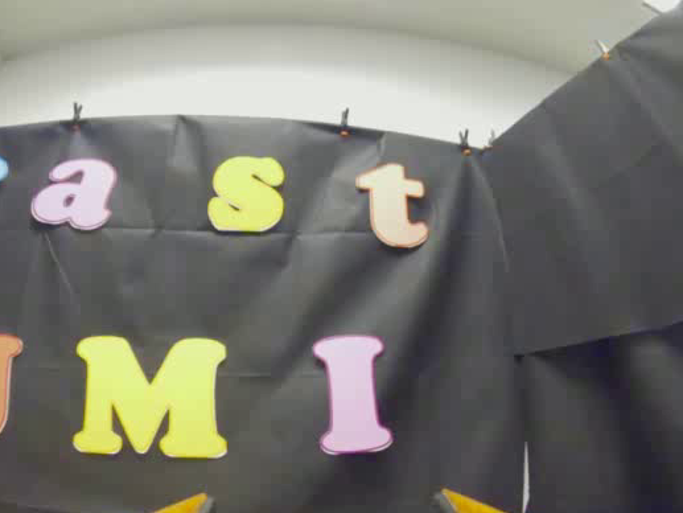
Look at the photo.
front-most of the point at <637, 269>, the point at <470, 317>:
the point at <637, 269>
depth of the point at <437, 245>:
112.7 centimetres
further back: the point at <74, 475> or the point at <40, 220>:
the point at <40, 220>
